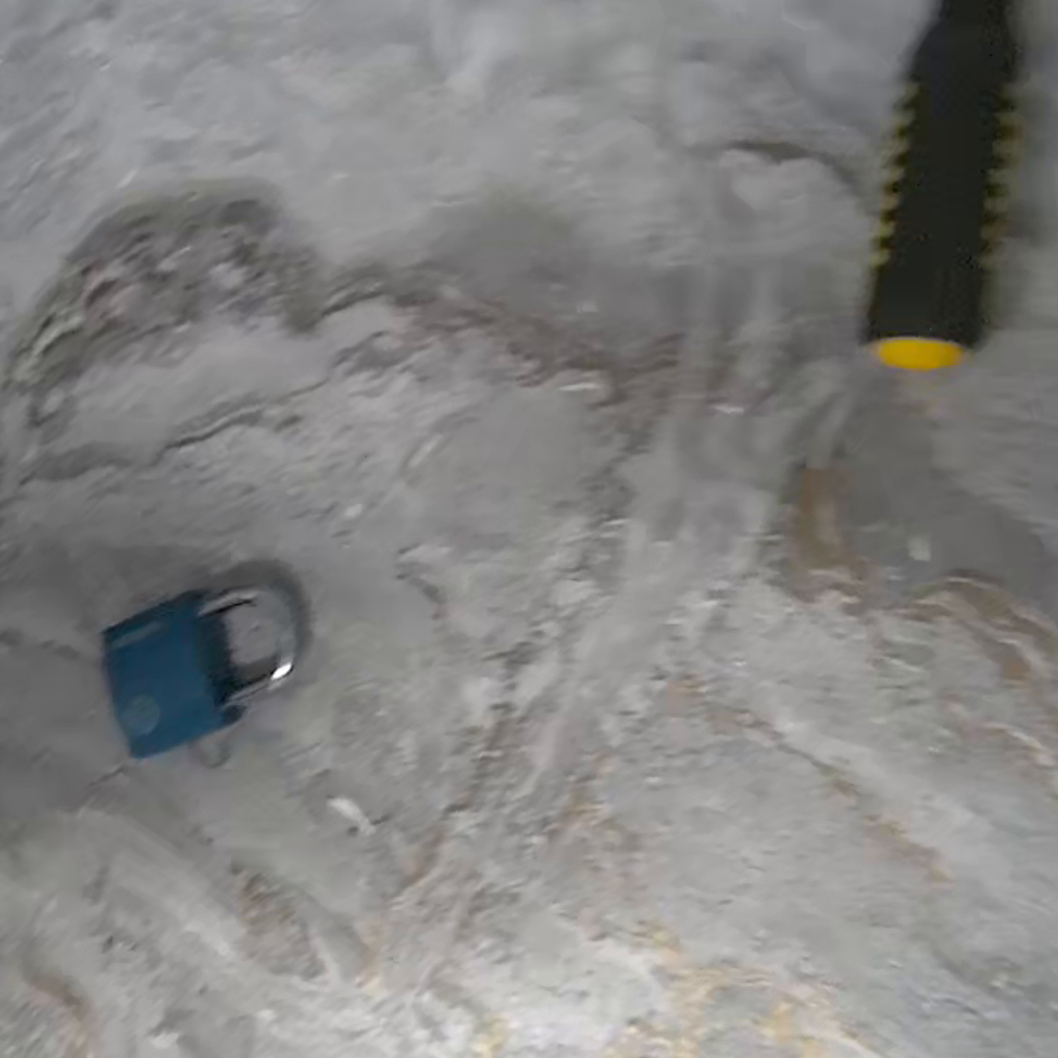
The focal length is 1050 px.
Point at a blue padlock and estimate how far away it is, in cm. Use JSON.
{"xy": [169, 670], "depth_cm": 29.5}
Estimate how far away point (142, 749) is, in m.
0.302
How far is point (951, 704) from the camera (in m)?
0.234
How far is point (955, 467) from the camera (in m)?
0.235
